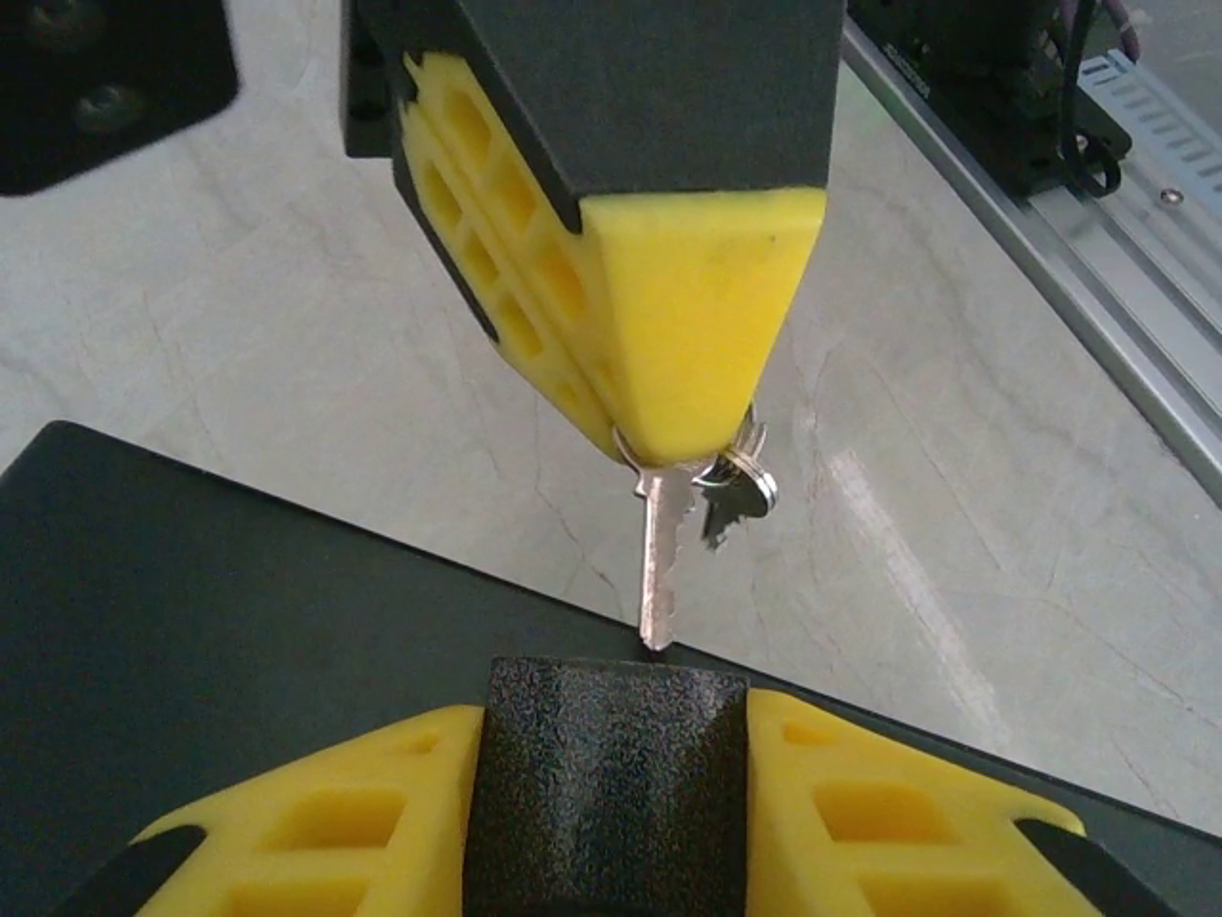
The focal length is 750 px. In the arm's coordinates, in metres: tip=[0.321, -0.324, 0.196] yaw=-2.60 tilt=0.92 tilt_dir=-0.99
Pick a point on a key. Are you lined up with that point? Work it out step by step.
Key: pixel (669, 488)
Going straight down, the gripper lands at: (606, 744)
Offset right in the picture ≈ 0.009 m
Offset up in the picture ≈ 0.034 m
Picture right, in the arm's axes = (cos(yaw), sin(yaw)) = (cos(-2.60), sin(-2.60)) = (-0.857, -0.516)
Picture up, in the arm's axes = (-sin(yaw), cos(yaw)) = (0.516, -0.857)
Move = offset right × picture right + offset up × picture up = 0.009 × (-0.857, -0.516) + 0.034 × (0.516, -0.857) = (0.010, -0.034) m
Target = tip + move = (0.321, -0.324) + (0.010, -0.034) = (0.331, -0.358) m
Distance to move = √(0.010² + (-0.034)²) = 0.035 m
Lined up (within 0.02 m)? 0.035 ≥ 0.02, so no
